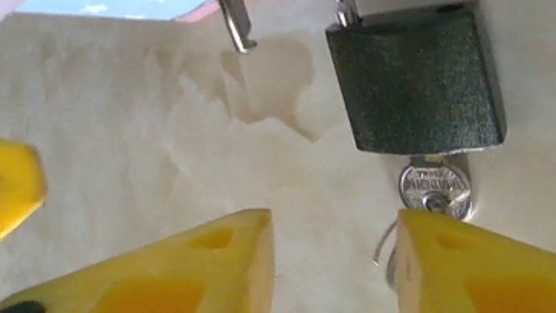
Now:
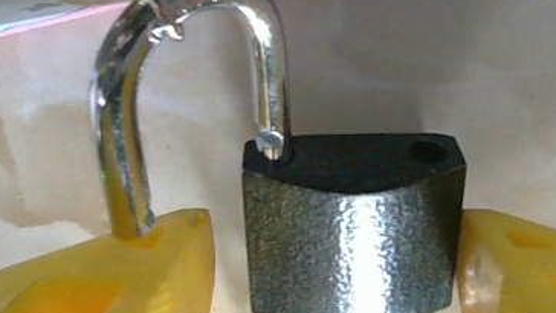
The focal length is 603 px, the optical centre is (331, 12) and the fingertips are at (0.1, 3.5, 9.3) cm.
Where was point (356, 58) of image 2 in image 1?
out of view
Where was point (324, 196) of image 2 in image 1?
[370, 39]
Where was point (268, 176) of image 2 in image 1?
[338, 31]
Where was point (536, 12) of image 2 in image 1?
out of view
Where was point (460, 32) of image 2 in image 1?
out of view
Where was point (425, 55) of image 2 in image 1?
out of view
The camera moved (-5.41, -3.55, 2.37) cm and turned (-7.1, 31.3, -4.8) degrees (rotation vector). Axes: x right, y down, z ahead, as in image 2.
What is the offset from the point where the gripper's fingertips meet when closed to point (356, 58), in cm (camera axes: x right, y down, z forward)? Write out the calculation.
In image 1: out of view, so can't triangulate
Depth by eye ≈ 10.4 cm
Right of the camera = (x - centre x) × depth / focal length = (356 - 331) × 10.4 / 603 = 0.4 cm
Down from the camera = (y - centre y) × depth / focal length = (58 - 12) × 10.4 / 603 = 0.8 cm
Offset = (right, down, depth) - fingertips = (0.4, 0.8, 10.4) - (0.1, 3.5, 9.3) = (0.3, -2.7, 1.1) cm
Between the fingers? no
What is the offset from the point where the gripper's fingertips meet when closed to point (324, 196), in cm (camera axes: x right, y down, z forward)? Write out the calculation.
In image 1: (370, 39)
Lens distortion: small
With the camera's turn undone = (370, 39) rotated by (7.1, -31.3, 4.8) degrees = (16, -51)
Shift in x = 16 - 324 = -308 px
Pixels from centre = 16 - 331 = -315 px
Depth = (focal length × move right - pixels from centre × move ahead) / shift = (603 × (-5.41) - (-315) × 2.37) / (-308) = (-3262.23 - (-746.55)) / (-308) = -2515.68 / (-308) = 8.2 cm
Right of the camera = (x - centre x) × depth / focal length = (324 - 331) × 8.2 / 603 = -0.1 cm
Down from the camera = (y - centre y) × depth / focal length = (196 - 12) × 8.2 / 603 = 2.5 cm
Offset = (right, down, depth) - fingertips = (-0.1, 2.5, 8.2) - (0.1, 3.5, 9.3) = (-0.2, -1.0, -1.1) cm
Between the fingers? maybe
